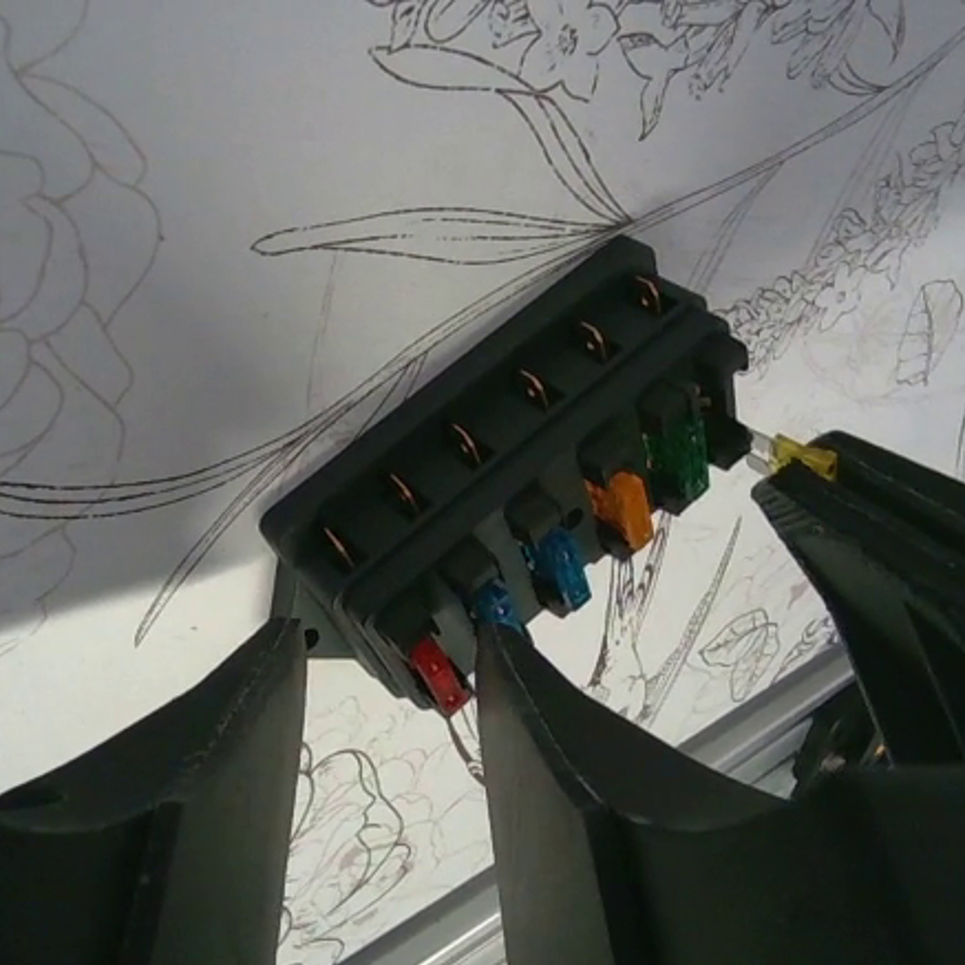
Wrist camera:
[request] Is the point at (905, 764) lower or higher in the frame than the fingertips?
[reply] lower
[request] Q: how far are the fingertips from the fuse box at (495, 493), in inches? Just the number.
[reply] 1.3
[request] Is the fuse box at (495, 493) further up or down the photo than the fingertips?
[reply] up
